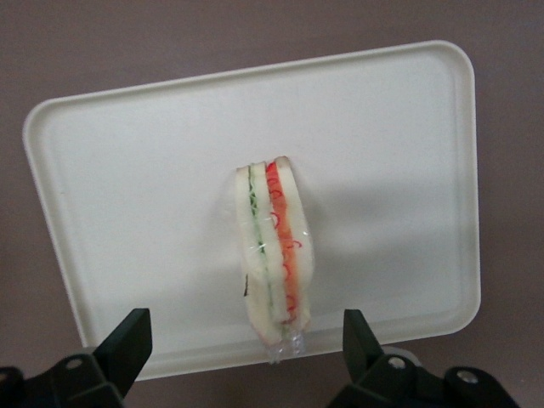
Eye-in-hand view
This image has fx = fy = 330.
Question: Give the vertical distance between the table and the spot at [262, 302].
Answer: 7.3 cm

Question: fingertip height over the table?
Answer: 14.3 cm

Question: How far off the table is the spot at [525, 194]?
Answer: 0.0 cm

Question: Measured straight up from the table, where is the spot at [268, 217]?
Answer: 5.2 cm

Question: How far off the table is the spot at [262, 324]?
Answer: 7.3 cm

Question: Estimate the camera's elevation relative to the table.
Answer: 29.3 cm

